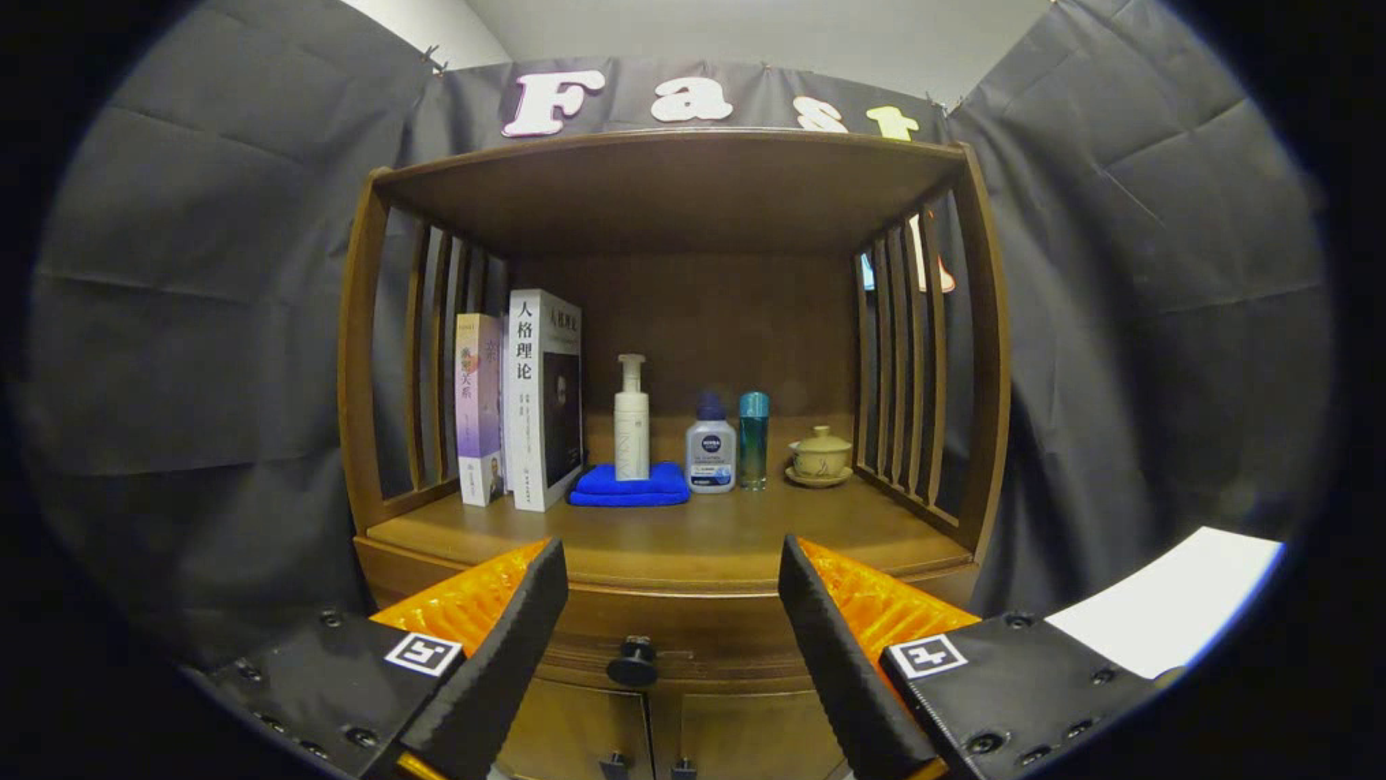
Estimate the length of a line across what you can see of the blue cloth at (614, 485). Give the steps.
Real span ~ 12.7 cm
Edge pixels: (572, 487), (685, 483)
Apparent span = sqrt((685 - 572)**2 + (487 - 483)**2) = 113 px
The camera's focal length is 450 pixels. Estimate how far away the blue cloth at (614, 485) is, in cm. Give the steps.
Distance = focal length * real span / apparent span = 450 * 12.7 / 113 = 50.6 cm
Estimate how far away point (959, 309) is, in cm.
101.2
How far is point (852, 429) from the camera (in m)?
0.62
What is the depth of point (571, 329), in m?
0.55
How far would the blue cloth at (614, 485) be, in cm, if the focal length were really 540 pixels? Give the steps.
Distance = focal length * real span / apparent span = 540 * 12.7 / 113 = 60.7 cm
